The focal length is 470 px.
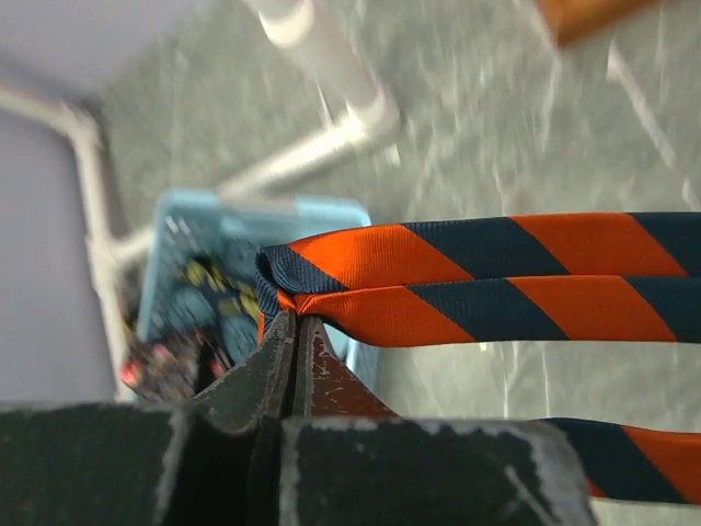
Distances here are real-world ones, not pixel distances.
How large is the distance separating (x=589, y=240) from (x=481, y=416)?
0.971ft

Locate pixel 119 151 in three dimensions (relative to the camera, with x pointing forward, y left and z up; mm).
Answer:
(565, 284, 137)

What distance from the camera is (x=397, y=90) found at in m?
0.428

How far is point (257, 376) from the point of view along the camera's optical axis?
0.090m

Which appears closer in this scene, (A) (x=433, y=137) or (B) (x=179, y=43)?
(A) (x=433, y=137)

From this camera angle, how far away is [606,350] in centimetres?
35.0

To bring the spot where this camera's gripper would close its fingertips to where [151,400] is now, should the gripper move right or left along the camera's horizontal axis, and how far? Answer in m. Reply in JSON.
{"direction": "left", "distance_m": 0.144}

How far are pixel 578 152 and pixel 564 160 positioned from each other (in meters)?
0.011

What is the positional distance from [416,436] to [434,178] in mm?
391

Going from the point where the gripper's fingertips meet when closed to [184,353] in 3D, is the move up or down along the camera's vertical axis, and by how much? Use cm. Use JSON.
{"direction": "down", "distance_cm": 5.5}

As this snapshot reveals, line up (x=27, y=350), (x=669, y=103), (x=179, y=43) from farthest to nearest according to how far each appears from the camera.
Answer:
(x=179, y=43) → (x=27, y=350) → (x=669, y=103)

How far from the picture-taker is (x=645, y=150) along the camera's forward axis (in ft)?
1.149

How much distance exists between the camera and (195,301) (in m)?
0.406

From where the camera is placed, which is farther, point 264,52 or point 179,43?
point 179,43

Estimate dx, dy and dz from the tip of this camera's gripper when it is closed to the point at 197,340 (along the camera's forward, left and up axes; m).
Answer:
(0.233, 0.111, -0.045)

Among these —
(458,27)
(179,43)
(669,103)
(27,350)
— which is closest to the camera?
(669,103)

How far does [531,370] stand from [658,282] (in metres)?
0.255

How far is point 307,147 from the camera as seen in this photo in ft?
1.424

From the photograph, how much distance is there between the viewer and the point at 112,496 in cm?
3.0

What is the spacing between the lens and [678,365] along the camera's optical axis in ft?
1.091

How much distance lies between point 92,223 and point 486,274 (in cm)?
52.8

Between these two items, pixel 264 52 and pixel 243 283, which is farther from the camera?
pixel 264 52

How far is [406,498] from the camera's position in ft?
0.101

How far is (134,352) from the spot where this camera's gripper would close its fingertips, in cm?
27.9

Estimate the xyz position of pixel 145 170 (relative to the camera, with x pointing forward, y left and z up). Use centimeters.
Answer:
(54.5, 24.3, 11.0)

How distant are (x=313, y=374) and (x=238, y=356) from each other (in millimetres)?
331

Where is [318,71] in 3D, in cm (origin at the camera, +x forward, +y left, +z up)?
(30.9, 2.2, 12.5)
